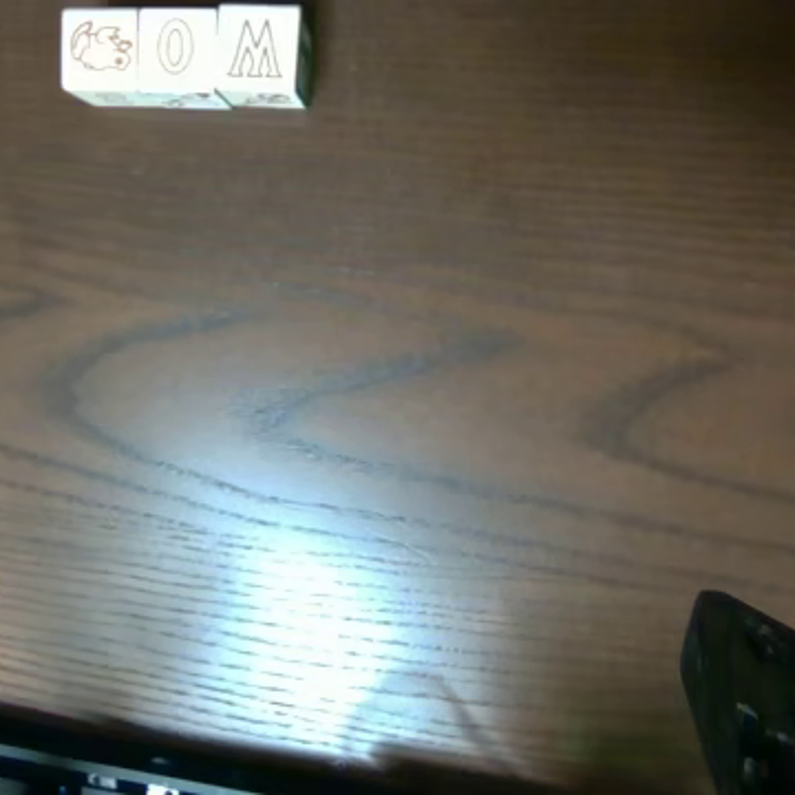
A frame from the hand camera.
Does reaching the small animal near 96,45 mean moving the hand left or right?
Left
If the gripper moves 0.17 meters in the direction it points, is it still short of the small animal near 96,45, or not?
Yep
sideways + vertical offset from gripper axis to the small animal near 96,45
0.083 meters to the left and 0.079 meters up
